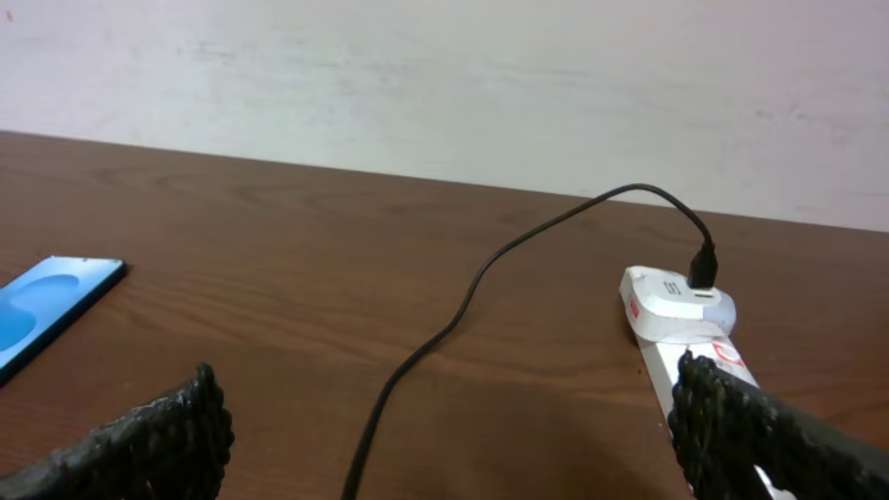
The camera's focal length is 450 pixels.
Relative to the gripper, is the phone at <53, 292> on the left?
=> yep
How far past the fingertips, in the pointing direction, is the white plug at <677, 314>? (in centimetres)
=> 19.3 cm
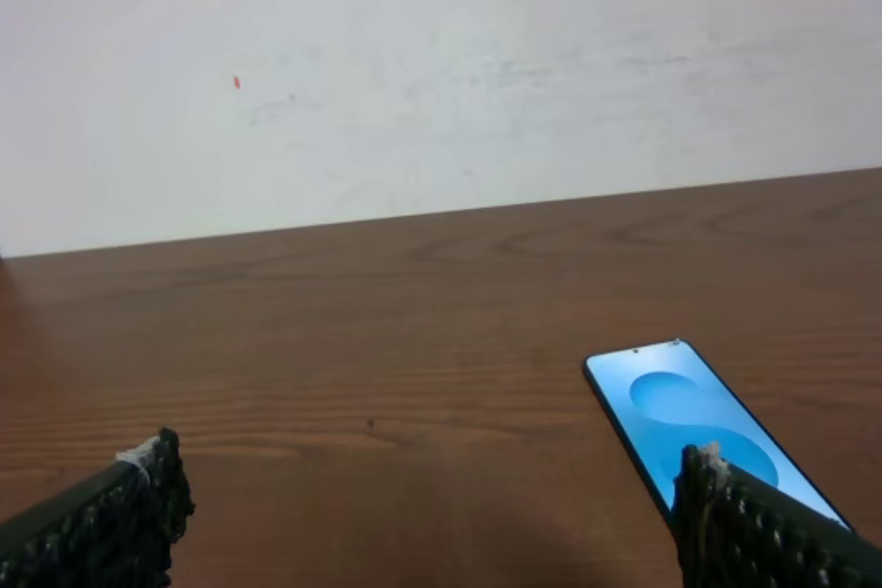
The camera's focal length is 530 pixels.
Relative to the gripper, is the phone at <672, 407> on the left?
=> nope
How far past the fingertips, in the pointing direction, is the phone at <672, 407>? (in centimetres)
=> 17.8 cm
